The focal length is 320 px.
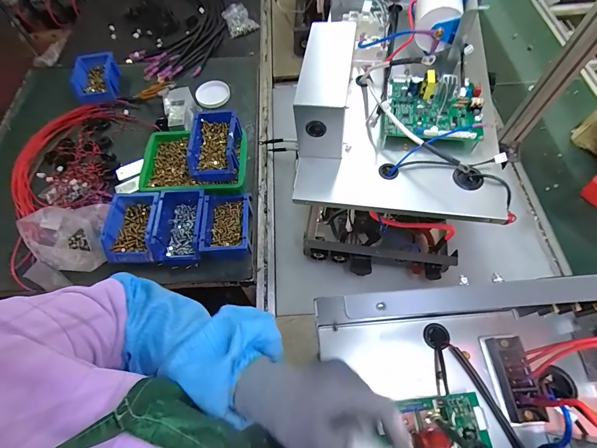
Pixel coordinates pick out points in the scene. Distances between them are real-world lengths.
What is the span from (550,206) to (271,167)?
704mm

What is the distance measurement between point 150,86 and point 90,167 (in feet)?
1.114

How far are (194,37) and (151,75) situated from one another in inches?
9.39

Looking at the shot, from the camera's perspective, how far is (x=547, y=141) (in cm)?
85.1

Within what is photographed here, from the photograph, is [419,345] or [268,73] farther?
[268,73]

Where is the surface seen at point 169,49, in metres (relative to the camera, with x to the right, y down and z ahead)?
(-0.428, -0.578, 1.058)

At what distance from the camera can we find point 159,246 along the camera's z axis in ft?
2.310

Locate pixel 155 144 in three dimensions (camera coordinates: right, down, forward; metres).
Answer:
(-0.369, -0.205, 0.821)

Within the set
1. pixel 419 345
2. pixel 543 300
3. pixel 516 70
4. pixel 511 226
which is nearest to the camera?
pixel 543 300

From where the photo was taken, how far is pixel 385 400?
0.256 meters

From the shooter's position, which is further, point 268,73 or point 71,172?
point 268,73

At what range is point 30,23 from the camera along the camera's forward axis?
6.304ft

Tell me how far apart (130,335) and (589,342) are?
0.418m

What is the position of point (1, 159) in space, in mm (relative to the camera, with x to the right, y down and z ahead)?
(-795, -173, 852)

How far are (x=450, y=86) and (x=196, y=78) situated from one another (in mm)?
786

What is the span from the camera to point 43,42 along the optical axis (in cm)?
193.4

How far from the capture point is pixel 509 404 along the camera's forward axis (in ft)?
1.091

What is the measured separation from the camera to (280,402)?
0.269 metres

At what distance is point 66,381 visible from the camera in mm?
204

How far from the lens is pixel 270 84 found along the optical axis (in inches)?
40.59

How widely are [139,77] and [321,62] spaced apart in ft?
2.523

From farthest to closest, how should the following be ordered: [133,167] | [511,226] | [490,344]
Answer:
[133,167] > [511,226] > [490,344]

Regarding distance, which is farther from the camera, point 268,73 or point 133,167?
point 268,73
